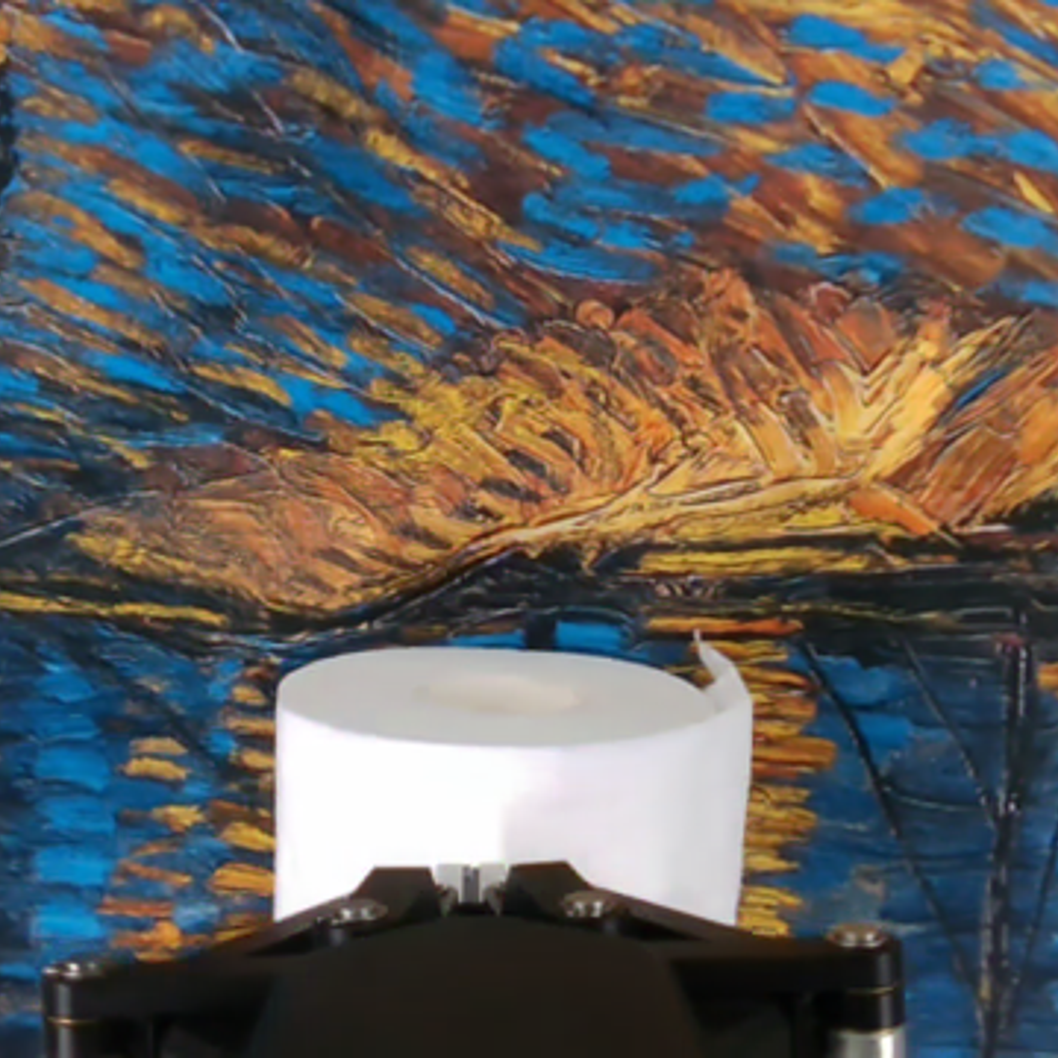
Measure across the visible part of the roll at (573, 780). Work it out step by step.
Physical size ≈ 11.5 cm
Endpoints: (276, 777), (746, 783)
Apparent size = √((746 - 276)² + (783 - 777)²) = 470 px
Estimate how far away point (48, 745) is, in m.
0.397
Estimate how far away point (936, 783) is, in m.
0.402
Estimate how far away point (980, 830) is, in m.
0.404
